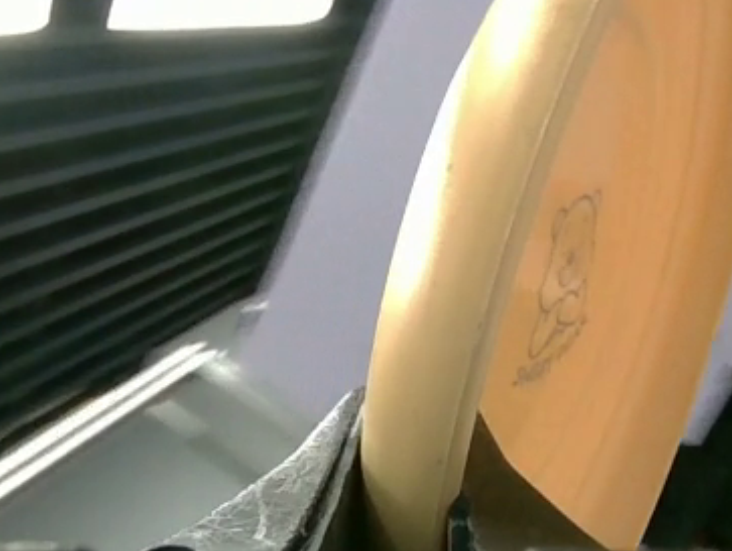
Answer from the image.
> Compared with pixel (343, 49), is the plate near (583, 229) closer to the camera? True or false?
true
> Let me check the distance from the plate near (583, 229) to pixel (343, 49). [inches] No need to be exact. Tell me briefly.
Straight-line distance, the plate near (583, 229) to pixel (343, 49): 130 in.
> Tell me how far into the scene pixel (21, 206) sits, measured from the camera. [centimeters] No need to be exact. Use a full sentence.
The distance from the camera to pixel (21, 206) is 226 cm.
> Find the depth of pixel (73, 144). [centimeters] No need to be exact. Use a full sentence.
Pixel (73, 144) sits 229 cm from the camera.
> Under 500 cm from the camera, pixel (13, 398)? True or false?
true
